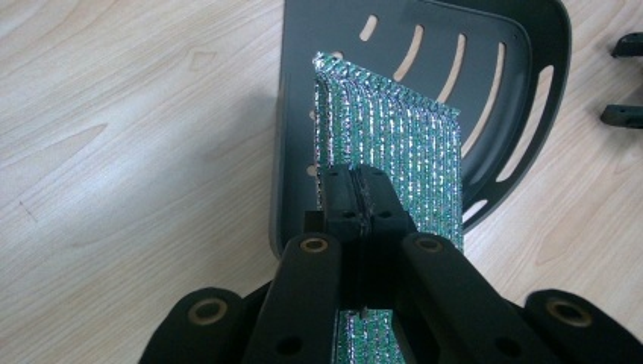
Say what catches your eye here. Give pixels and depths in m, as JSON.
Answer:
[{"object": "dark tray", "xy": [531, 46], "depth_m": 0.288}]

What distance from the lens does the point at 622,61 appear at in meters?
0.33

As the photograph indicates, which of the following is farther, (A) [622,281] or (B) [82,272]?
(A) [622,281]

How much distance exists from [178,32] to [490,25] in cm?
25.8

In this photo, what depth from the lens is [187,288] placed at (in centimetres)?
20.6

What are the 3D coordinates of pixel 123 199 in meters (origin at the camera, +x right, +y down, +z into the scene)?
(-0.124, 0.011, 0.204)

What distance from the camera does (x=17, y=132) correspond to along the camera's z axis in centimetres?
19.5

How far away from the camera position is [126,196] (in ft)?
0.67

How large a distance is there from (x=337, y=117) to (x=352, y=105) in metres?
0.01

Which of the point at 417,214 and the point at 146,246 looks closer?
the point at 417,214

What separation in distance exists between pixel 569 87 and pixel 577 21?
2.75 inches

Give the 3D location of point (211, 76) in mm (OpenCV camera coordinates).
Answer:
(-76, -73, 227)

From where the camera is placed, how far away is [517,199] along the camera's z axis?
0.903 feet

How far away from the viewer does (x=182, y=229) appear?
210 mm

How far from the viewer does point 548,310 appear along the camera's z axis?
57 mm

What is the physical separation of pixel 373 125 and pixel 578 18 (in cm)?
31.1

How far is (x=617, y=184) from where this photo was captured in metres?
0.30

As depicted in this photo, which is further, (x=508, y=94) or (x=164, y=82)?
(x=508, y=94)
